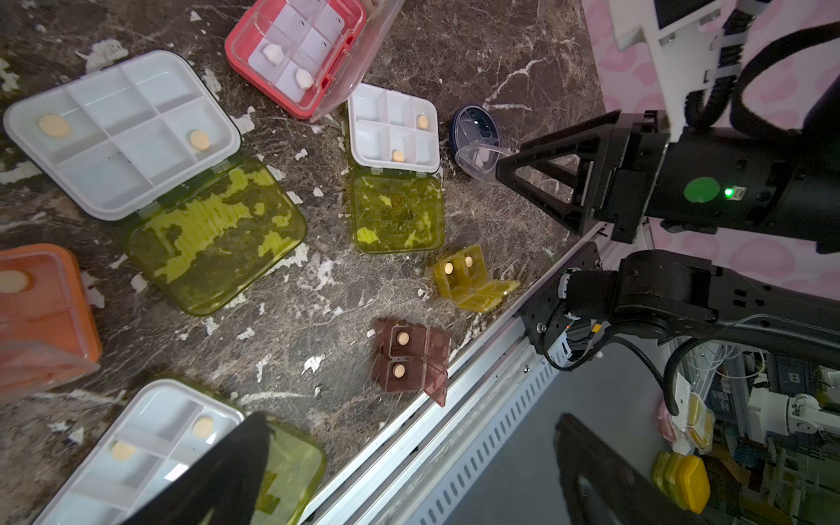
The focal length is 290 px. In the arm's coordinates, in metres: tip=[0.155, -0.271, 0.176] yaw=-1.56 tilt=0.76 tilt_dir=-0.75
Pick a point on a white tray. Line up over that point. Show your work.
White tray: at (135, 108)
Where the gripper would land: (295, 338)
Gap right in the image ≈ -0.096 m
Gap up in the image ≈ 0.140 m
Image right, in the arm's axes = (cos(yaw), sin(yaw)) = (cos(-1.56), sin(-1.56)) = (0.011, -1.000)
Image up, in the arm's axes = (-sin(yaw), cos(yaw)) = (1.000, 0.011)
Move = gap right · image right + gap up · image up = -0.096 · (0.011, -1.000) + 0.140 · (1.000, 0.011) = (0.139, 0.098) m
Goal = tip + move = (0.155, -0.271) + (0.139, 0.098) = (0.294, -0.173) m
Distance to move = √(0.139² + 0.098²) = 0.170 m
Lined up to begin with (within 0.02 m)? 0.170 ≥ 0.02, so no
